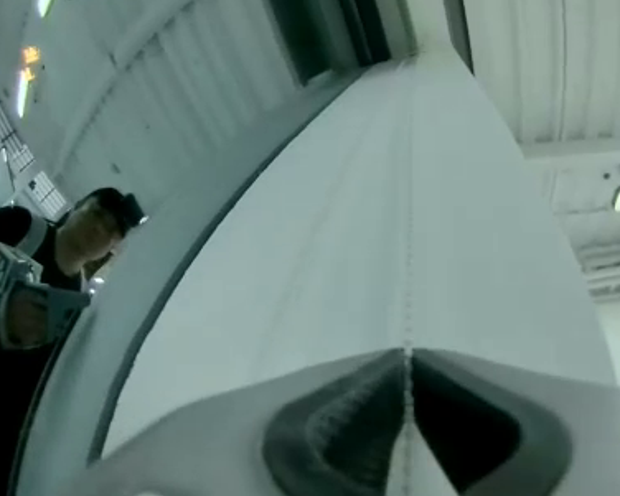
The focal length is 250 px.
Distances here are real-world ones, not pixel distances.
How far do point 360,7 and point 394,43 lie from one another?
0.642 feet

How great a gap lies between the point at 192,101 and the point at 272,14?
4.418ft

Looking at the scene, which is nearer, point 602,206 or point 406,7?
point 406,7

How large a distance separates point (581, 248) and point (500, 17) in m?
2.02

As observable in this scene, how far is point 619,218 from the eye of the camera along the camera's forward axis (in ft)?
3.13

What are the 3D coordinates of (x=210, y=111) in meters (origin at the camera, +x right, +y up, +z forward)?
(-0.773, 0.957, 1.711)

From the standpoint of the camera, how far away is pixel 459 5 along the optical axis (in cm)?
63.5

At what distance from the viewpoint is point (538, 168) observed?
98.2 centimetres

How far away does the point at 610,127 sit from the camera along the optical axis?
64.8cm

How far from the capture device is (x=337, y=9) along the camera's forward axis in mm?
710

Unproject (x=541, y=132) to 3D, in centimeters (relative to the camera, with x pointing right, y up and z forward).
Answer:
(130.1, 68.9, 92.8)

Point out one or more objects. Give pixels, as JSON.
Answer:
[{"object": "thin bead cord", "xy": [408, 379]}]

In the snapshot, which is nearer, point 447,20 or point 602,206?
point 447,20

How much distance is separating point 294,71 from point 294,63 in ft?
0.09

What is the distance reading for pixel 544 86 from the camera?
753 mm

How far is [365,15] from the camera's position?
0.70 m

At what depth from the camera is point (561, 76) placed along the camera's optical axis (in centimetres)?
66.7
